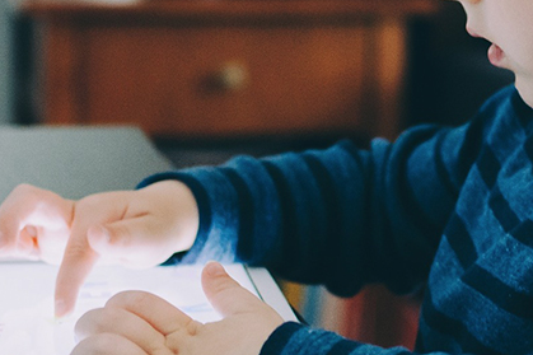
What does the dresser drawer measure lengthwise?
1.5ft.
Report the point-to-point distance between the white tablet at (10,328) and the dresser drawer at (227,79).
6.4ft.
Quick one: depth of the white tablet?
3.1ft.
